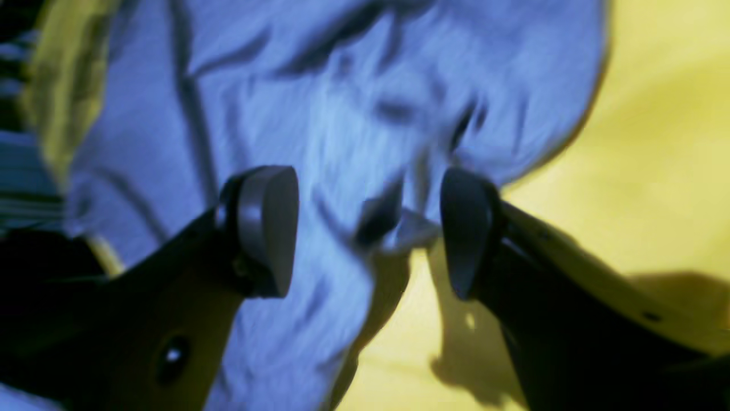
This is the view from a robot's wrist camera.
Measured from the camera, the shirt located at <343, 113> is 9.9 inches away.
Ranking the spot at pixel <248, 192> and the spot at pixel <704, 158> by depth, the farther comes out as the spot at pixel <704, 158>.
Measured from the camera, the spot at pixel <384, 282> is 8.6 inches away.
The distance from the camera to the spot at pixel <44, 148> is 20.6 inches.
